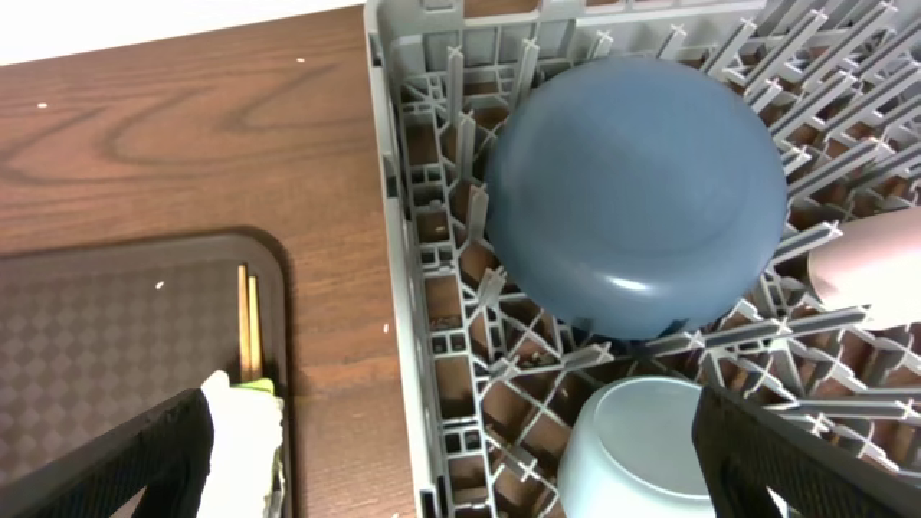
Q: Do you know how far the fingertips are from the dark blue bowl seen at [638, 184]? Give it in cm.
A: 22.8 centimeters.
